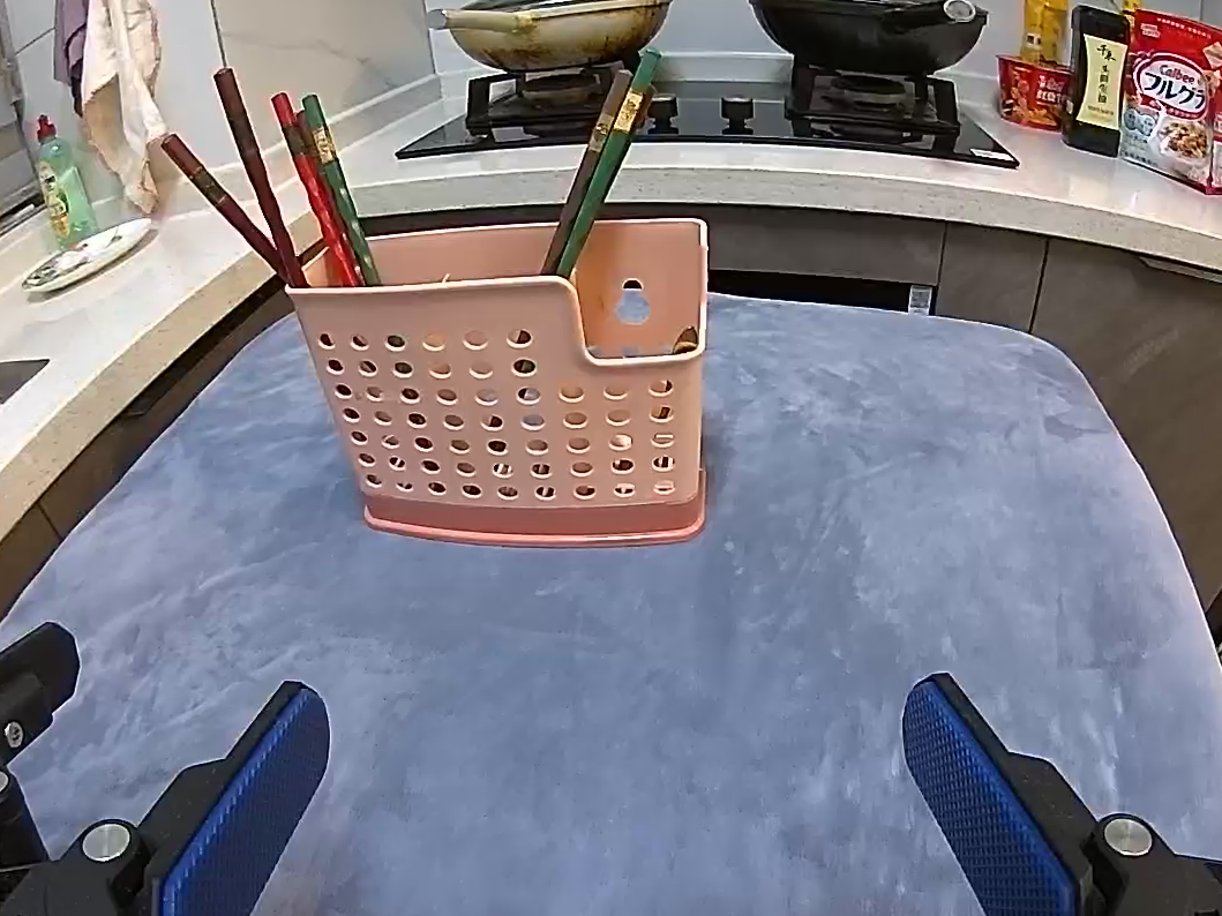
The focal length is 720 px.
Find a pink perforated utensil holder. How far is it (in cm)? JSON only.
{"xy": [500, 405], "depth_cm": 30.9}
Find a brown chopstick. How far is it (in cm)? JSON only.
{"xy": [180, 155], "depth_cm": 22.8}
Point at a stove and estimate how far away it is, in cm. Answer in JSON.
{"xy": [878, 113], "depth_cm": 79.5}
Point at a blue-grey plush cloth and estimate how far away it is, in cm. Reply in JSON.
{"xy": [615, 915], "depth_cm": 22.1}
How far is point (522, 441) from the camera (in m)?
0.322
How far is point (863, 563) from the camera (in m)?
0.336
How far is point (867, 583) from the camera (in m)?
0.326
